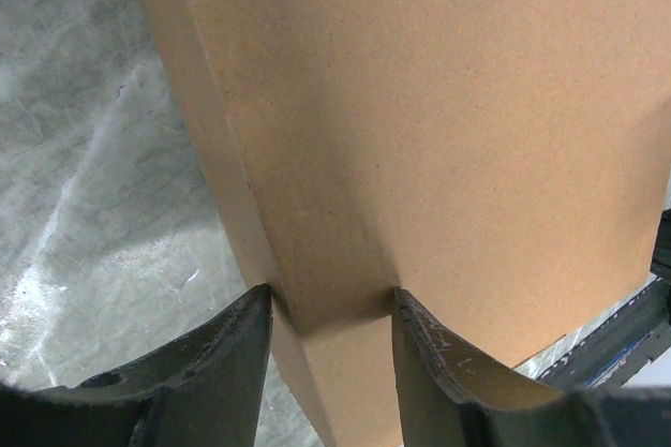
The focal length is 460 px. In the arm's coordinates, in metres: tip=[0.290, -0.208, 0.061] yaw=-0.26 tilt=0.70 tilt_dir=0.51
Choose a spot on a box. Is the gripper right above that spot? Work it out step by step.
Box: pixel (432, 121)
Where the gripper would land: (331, 296)
Error right in the picture ≈ 0.027 m
Error up in the picture ≈ 0.055 m
Picture right, in the arm's axes = (cos(yaw), sin(yaw)) = (cos(-0.26), sin(-0.26)) = (0.966, -0.257)
Picture up, in the arm's axes = (-sin(yaw), cos(yaw)) = (0.257, 0.966)
Move = error right · picture right + error up · picture up = 0.027 · (0.966, -0.257) + 0.055 · (0.257, 0.966) = (0.040, 0.046) m
New position = tip + move = (0.290, -0.208) + (0.040, 0.046) = (0.330, -0.162) m
Length of the move = √(0.040² + 0.046²) = 0.061 m
Lined up (within 0.02 m)? 0.061 ≥ 0.02, so no
